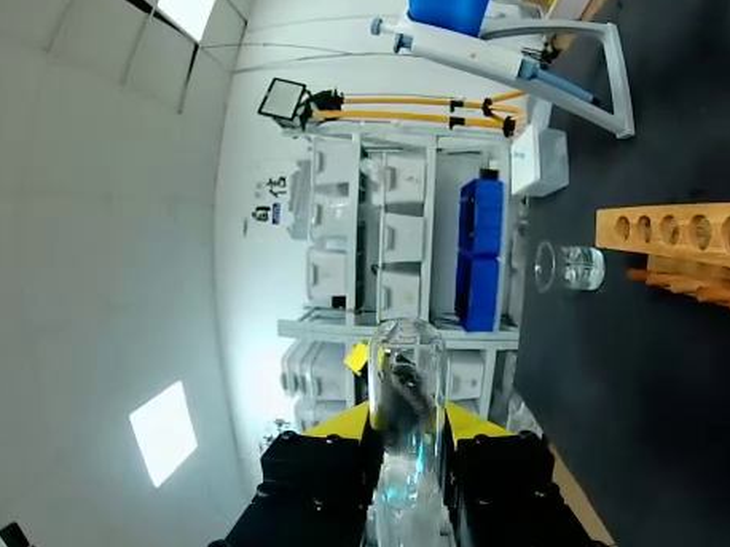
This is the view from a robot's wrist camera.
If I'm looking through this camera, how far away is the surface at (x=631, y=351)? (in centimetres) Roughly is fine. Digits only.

28

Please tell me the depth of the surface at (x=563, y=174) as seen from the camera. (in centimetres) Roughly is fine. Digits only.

46

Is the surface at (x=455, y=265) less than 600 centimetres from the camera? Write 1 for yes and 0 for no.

1

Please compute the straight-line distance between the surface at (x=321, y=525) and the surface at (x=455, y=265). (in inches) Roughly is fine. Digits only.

93

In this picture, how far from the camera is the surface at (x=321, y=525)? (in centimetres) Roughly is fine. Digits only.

7

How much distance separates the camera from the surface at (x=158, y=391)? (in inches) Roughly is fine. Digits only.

74

